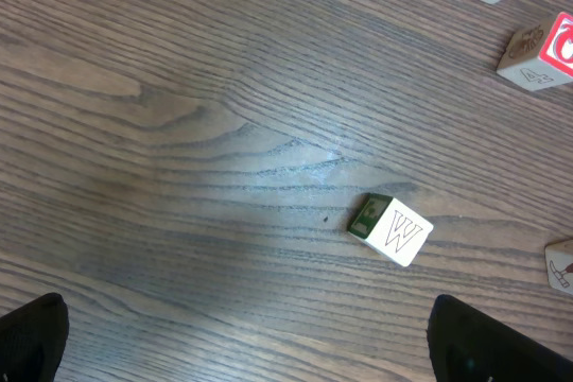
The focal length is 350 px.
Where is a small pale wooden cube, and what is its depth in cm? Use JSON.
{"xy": [392, 228], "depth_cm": 19.5}
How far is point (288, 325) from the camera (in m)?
0.225
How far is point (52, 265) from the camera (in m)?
0.208
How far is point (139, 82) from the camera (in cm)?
20.7
